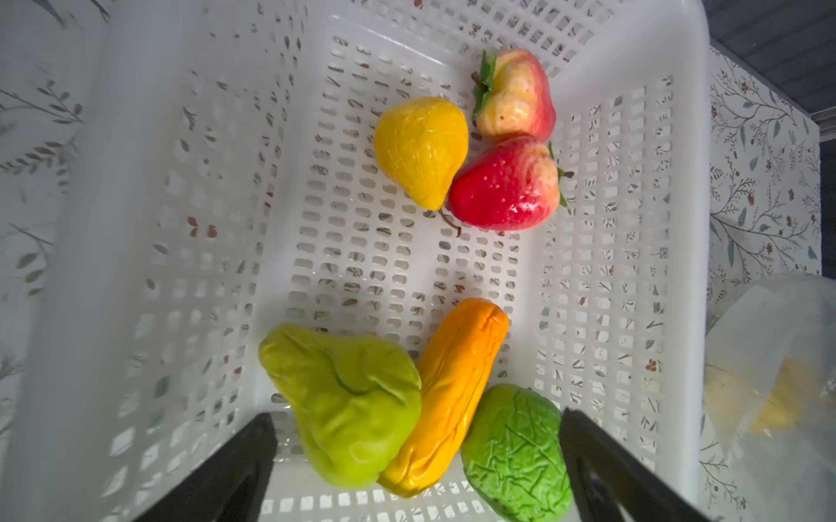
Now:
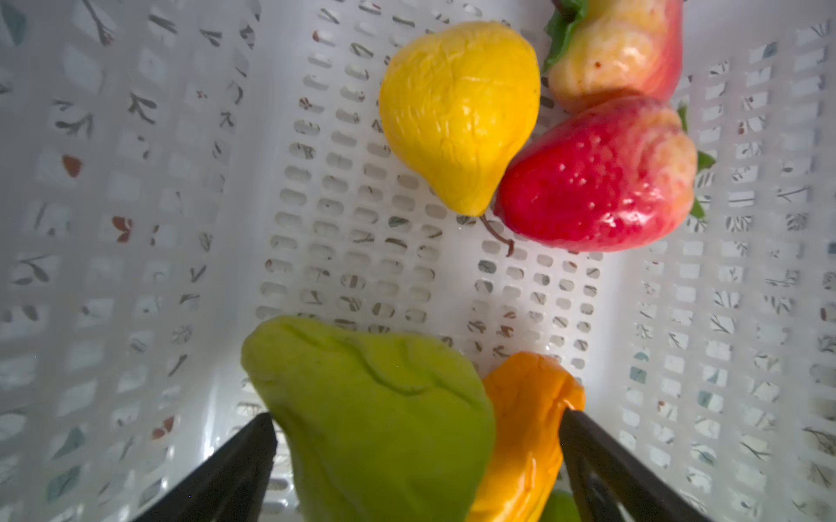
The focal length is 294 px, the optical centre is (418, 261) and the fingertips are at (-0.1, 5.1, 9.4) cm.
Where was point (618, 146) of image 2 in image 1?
[515, 165]
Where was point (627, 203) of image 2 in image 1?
[522, 198]
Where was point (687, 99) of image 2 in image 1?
[574, 132]
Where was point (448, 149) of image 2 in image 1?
[419, 168]
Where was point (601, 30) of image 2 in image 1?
[502, 98]
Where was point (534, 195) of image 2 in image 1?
[471, 195]
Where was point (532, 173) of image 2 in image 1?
[468, 182]
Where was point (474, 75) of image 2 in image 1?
[432, 129]
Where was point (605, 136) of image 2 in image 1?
[507, 159]
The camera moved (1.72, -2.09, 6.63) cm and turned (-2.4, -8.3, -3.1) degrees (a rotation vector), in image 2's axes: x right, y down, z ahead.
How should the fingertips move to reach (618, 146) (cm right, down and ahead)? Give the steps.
Same point in image 1: (515, 165)
Lens distortion: small
With the camera's turn undone = (515, 165) rotated by (2.4, 8.3, 3.1) degrees = (573, 152)
Parallax in x = 573 - 618 = -45 px
Pixels from centre = 573 - 418 = 155 px
Depth = (focal length * move right - pixels from centre * move ahead) / parallax = (294 * 1.72 - 155 * 6.63) / (-45) = (505.68 - 1027.65) / (-45) = -521.97 / (-45) = 11.6 cm
Right of the camera ≈ 7.9 cm
Down from the camera ≈ -4.3 cm
Offset = (right, down, depth) - fingertips = (7.9, -4.3, 11.6) - (-0.1, 5.1, 9.4) = (8.0, -9.4, 2.2) cm
Would closing now pinch that exact spot? no
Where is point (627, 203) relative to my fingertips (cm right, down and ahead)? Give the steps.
Same point in image 1: (522, 198)
Lens distortion: small
With the camera's turn undone = (522, 198) rotated by (2.4, 8.3, 3.1) degrees = (578, 188)
Parallax in x = 578 - 627 = -49 px
Pixels from centre = 578 - 418 = 160 px
Depth = (focal length * move right - pixels from centre * move ahead) / parallax = (294 * 1.72 - 160 * 6.63) / (-49) = (505.68 - 1060.8) / (-49) = -555.12 / (-49) = 11.3 cm
Right of the camera = (x - centre x) * depth / focal length = (627 - 418) * 11.3 / 294 = 8.0 cm
Down from the camera = (y - centre y) * depth / focal length = (203 - 261) * 11.3 / 294 = -2.2 cm
Offset = (right, down, depth) - fingertips = (8.0, -2.2, 11.3) - (-0.1, 5.1, 9.4) = (8.1, -7.3, 1.9) cm
Would closing now pinch that exact spot? no
